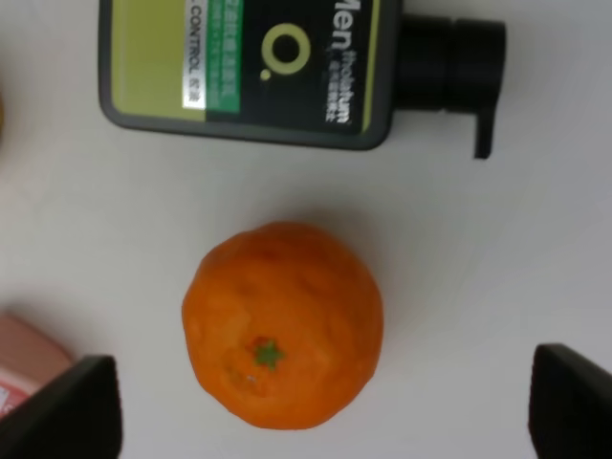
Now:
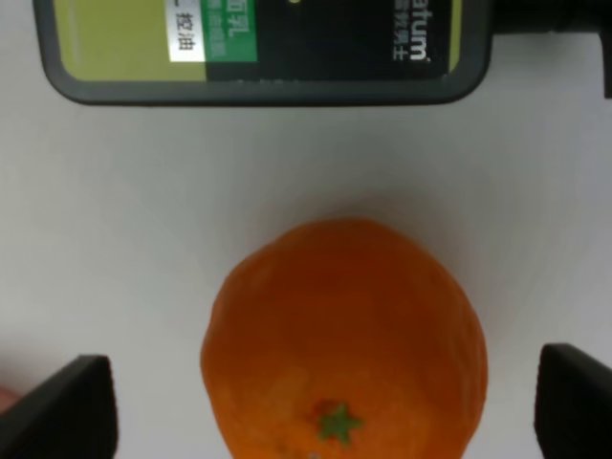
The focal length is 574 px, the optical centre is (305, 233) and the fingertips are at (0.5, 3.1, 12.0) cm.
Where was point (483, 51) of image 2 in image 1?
[385, 119]
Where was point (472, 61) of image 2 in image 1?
[378, 126]
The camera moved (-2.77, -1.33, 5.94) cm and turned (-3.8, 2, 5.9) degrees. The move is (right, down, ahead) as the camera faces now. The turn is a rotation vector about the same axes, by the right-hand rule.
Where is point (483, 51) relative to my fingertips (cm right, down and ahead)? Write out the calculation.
In image 1: (385, 119)
Lens distortion: small
Corrected for the turn = (385, 119) rotated by (3.8, -2, -5.9) degrees = (352, 73)
Shift in x = 352 - 483 = -131 px
Pixels from centre = 352 - 305 = 47 px
Depth = (focal length * move right - pixels from centre * move ahead) / shift = (574 * (-2.77) - 47 * 5.94) / (-131) = (-1589.98 - 279.18) / (-131) = -1869.16 / (-131) = 14.3 cm
Right of the camera = (x - centre x) * depth / focal length = (483 - 305) * 14.3 / 574 = 4.4 cm
Down from the camera = (y - centre y) * depth / focal length = (51 - 233) * 14.3 / 574 = -4.5 cm
From the fingertips = (right, down, depth) - fingertips = (4.4, -4.5, 14.3) - (0.5, 3.1, 12.0) = (3.9, -7.6, 2.3) cm
Would closing now pinch that exact spot? no
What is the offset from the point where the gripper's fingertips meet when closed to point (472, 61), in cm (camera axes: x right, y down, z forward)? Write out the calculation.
In image 1: (378, 126)
Lens distortion: small
Corrected for the turn = (378, 126) rotated by (3.8, -2, -5.9) degrees = (345, 81)
Shift in x = 345 - 472 = -127 px
Pixels from centre = 345 - 305 = 40 px
Depth = (focal length * move right - pixels from centre * move ahead) / shift = (574 * (-2.77) - 40 * 5.94) / (-127) = (-1589.98 - 237.6) / (-127) = -1827.58 / (-127) = 14.4 cm
Right of the camera = (x - centre x) * depth / focal length = (472 - 305) * 14.4 / 574 = 4.2 cm
Down from the camera = (y - centre y) * depth / focal length = (61 - 233) * 14.4 / 574 = -4.3 cm
From the fingertips = (right, down, depth) - fingertips = (4.2, -4.3, 14.4) - (0.5, 3.1, 12.0) = (3.7, -7.4, 2.4) cm
Would closing now pinch that exact spot? no
